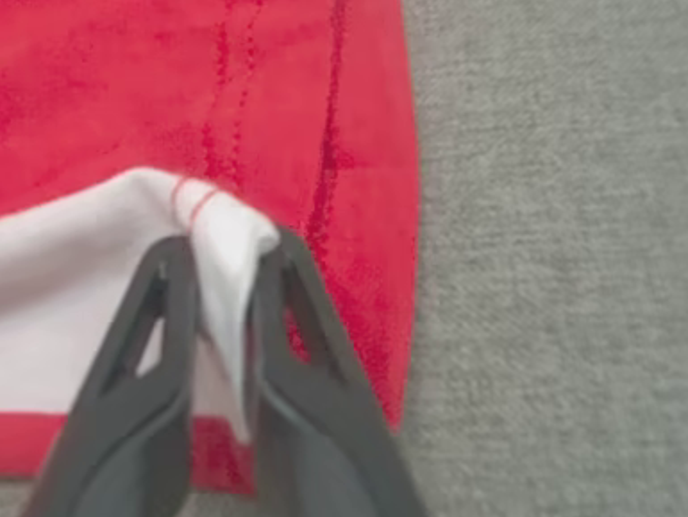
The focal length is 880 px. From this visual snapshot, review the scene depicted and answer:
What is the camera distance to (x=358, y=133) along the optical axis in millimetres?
121

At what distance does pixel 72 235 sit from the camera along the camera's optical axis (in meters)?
0.110

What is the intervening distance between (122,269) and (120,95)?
0.032 meters

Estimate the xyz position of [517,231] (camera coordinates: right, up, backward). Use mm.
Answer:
(21, 4, -115)

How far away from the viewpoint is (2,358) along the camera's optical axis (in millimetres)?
113

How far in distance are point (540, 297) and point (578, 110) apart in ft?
0.096

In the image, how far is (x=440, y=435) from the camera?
104 mm

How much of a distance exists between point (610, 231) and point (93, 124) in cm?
7.3

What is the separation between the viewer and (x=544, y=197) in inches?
4.62

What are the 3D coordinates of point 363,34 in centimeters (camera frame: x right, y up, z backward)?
(0.3, 3.3, -13.0)

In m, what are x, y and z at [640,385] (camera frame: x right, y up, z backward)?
(0.032, -0.014, -0.104)

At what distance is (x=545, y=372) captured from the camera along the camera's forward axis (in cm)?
10.6

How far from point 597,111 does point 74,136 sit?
74 millimetres

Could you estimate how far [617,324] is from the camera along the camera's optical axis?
0.108 meters

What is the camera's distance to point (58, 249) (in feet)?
0.363

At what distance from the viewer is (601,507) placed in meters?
0.099
